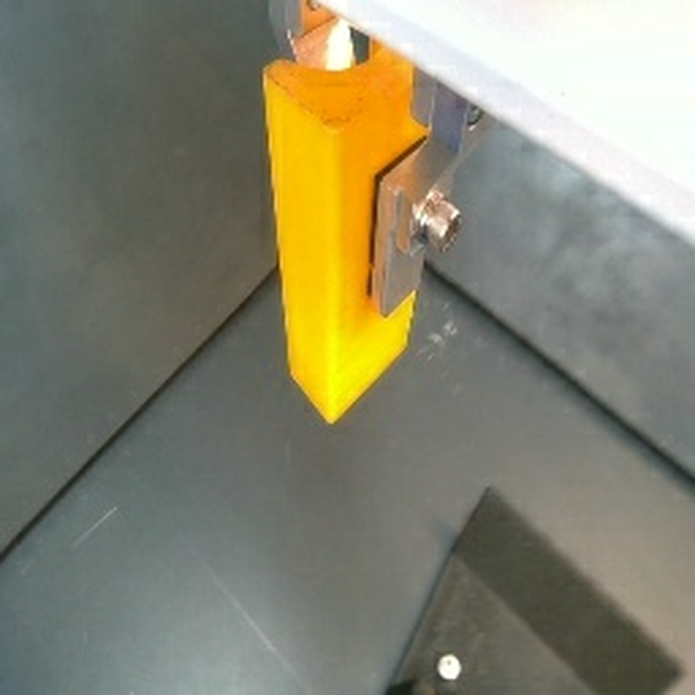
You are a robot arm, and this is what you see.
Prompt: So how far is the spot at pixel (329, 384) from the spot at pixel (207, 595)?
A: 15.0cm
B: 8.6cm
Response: A

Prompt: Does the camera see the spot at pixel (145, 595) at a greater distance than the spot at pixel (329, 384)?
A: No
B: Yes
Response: B

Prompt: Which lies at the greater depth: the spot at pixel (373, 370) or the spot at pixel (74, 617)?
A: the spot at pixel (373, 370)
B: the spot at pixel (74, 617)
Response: B

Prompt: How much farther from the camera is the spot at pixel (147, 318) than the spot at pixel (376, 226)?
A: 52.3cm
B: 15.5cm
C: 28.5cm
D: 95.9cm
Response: B

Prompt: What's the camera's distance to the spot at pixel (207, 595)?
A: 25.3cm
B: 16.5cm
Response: A

